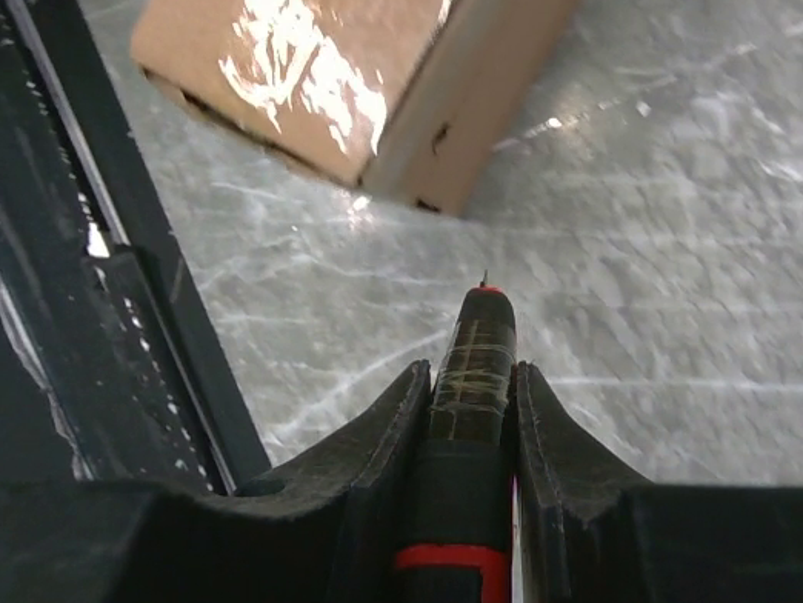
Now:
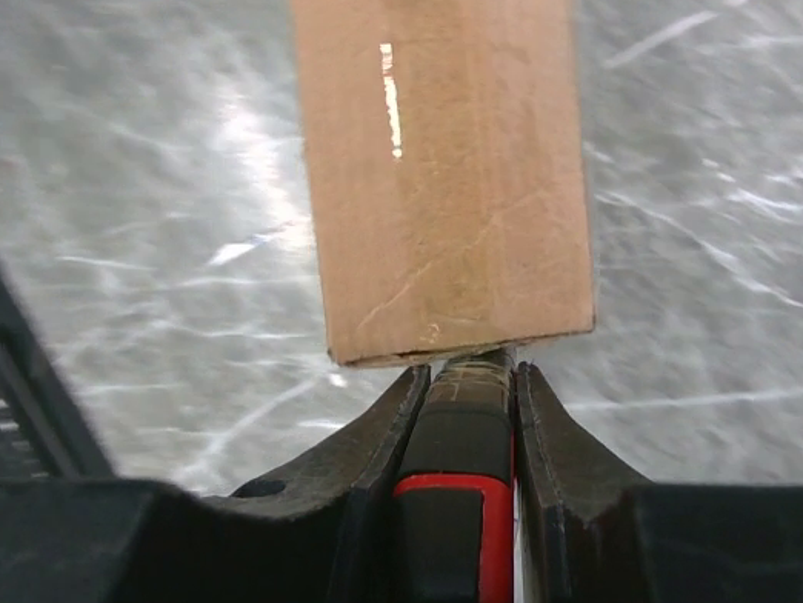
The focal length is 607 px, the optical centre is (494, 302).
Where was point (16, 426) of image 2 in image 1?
[149, 348]
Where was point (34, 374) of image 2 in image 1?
[172, 299]
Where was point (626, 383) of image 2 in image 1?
[771, 365]
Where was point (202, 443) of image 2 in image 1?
[330, 382]
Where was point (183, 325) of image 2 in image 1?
[325, 261]
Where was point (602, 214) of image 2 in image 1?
[767, 187]
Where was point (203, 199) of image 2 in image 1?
hidden
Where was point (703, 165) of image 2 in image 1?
out of view
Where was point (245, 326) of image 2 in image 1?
[386, 268]
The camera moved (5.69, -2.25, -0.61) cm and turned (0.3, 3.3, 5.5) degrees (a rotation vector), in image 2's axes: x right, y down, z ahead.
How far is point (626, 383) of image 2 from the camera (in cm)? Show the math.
Match in image 1: (771, 365)
Lens distortion: small
Corrected for the turn = (771, 365) rotated by (-0.3, -3.3, -5.5) degrees = (735, 342)
Parallax in x = 735 - 626 = 109 px
Pixels from centre = 735 - 494 = 241 px
Depth = (focal length * move right - pixels from centre * move ahead) / parallax = (607 * 5.69 - 241 * (-0.61)) / 109 = (3453.83 - (-147.01)) / 109 = 3600.84 / 109 = 33.0 cm
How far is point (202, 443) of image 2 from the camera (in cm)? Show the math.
Match in image 1: (330, 382)
Lens distortion: small
Corrected for the turn = (330, 382) rotated by (-0.3, -3.3, -5.5) degrees = (301, 404)
Parallax in x = 301 - 202 = 99 px
Pixels from centre = 301 - 494 = -193 px
Depth = (focal length * move right - pixels from centre * move ahead) / parallax = (607 * 5.69 - (-193) * (-0.61)) / 99 = (3453.83 - 117.73) / 99 = 3336.1 / 99 = 33.7 cm
